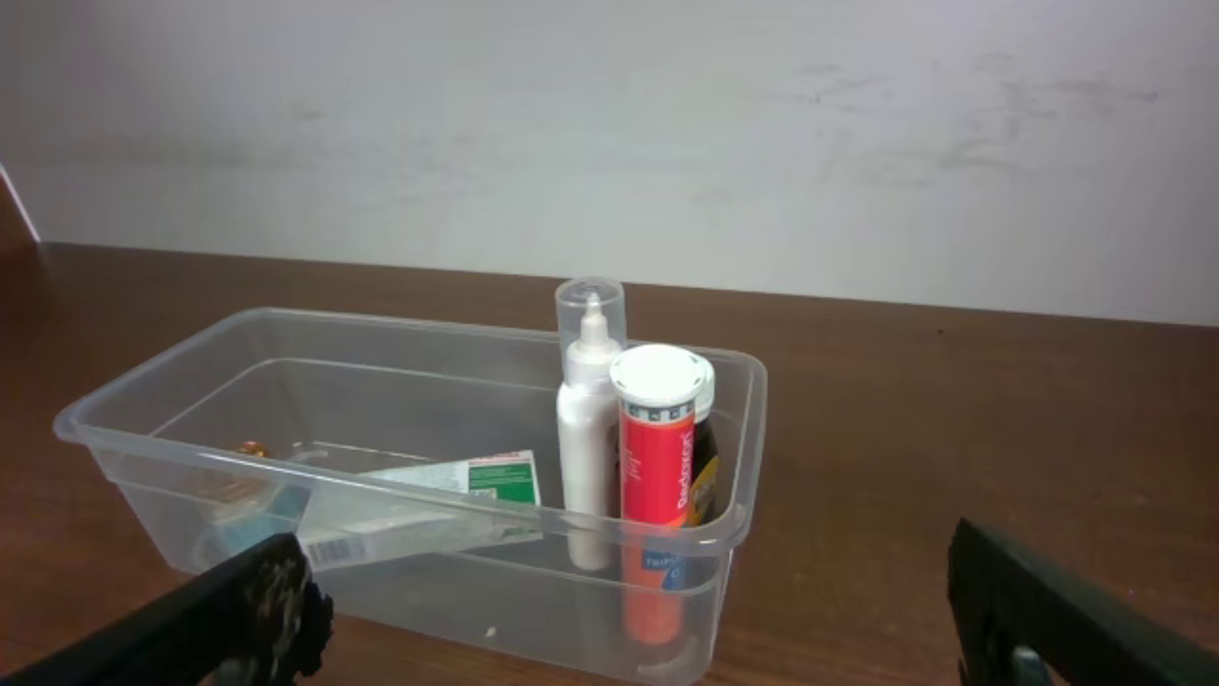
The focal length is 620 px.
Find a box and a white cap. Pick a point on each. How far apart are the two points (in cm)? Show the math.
Box: at (357, 393), depth ≈ 39.2 cm
White cap: at (654, 370), depth ≈ 22.1 cm
Gap in the image plane ≈ 17.6 cm
Depth gap = 39.2 − 22.1 = 17.1 cm
Straight-line distance = √(gap in the image plane² + depth gap²) = √(17.6² + 17.1²) = 24.5 cm
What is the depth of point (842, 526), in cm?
33.7
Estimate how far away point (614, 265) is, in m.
0.653
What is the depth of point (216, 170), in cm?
74.5
